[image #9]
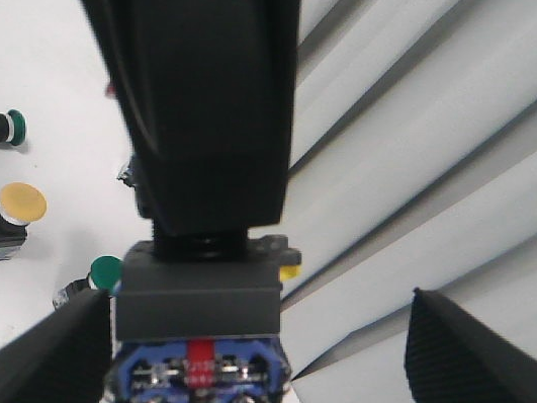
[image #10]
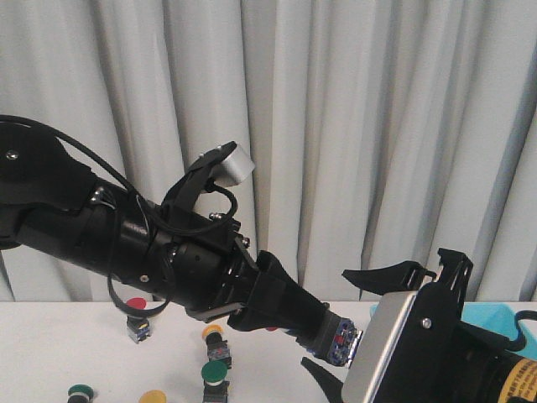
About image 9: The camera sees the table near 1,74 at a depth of 59.1 cm.
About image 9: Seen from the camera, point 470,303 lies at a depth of 49.1 cm.
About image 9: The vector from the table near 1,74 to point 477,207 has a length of 54.7 cm.
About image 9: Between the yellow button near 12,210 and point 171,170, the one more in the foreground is point 171,170.
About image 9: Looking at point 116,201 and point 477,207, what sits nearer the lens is point 477,207.
